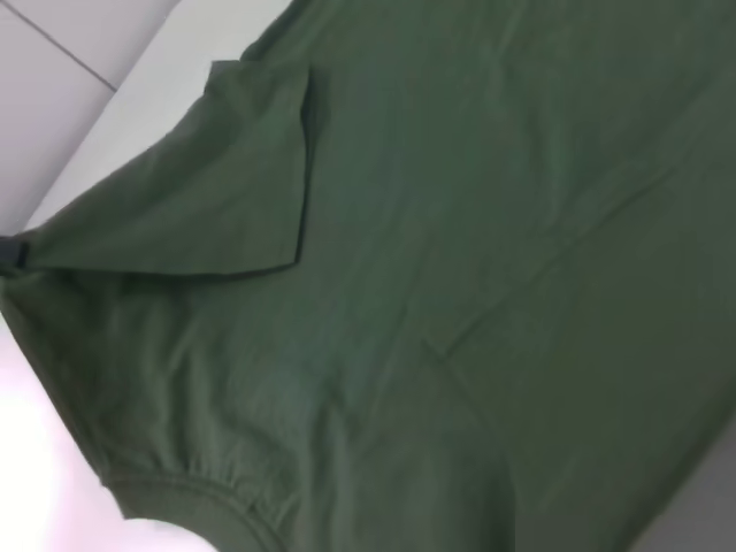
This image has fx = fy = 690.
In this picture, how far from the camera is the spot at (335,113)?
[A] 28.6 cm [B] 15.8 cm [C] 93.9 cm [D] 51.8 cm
[D]
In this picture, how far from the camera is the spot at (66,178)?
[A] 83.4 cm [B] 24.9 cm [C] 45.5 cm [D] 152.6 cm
[A]
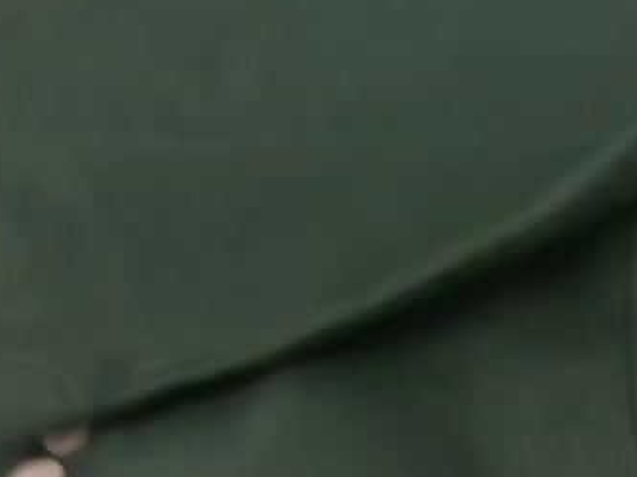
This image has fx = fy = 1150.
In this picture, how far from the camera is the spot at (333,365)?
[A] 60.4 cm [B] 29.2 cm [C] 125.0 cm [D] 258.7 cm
[B]
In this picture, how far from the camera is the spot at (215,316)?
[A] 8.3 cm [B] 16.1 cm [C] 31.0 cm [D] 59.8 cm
[C]
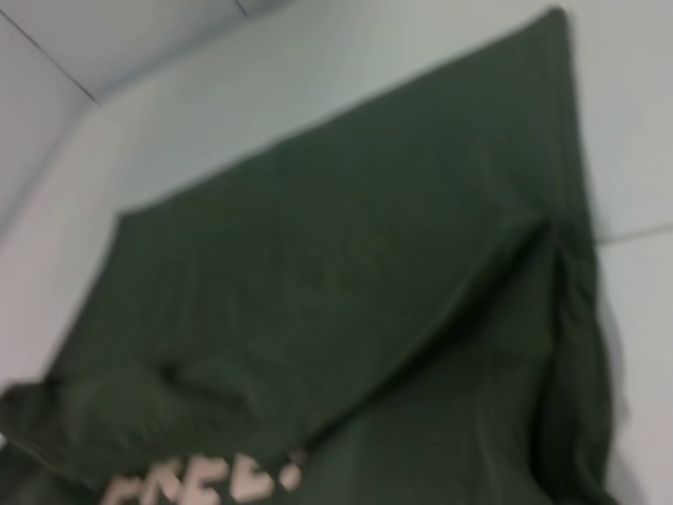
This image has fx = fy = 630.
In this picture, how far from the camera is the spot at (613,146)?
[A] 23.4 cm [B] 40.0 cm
[B]
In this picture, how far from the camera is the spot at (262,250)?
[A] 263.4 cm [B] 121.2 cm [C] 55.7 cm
[C]
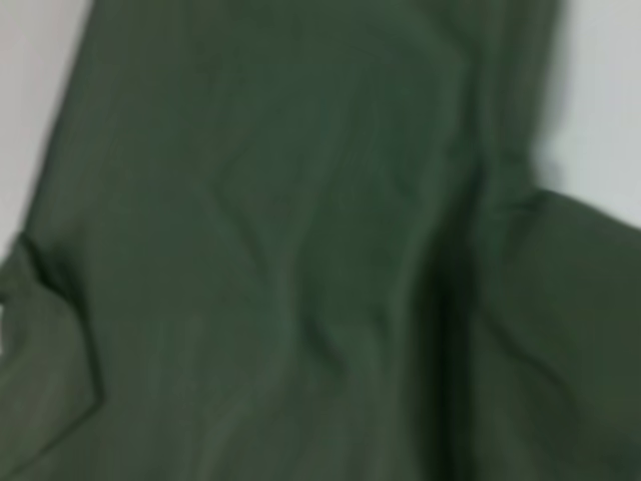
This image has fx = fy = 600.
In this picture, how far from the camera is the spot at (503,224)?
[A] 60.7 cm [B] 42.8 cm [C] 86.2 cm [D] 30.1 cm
[D]
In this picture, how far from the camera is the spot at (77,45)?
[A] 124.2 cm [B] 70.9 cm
[B]
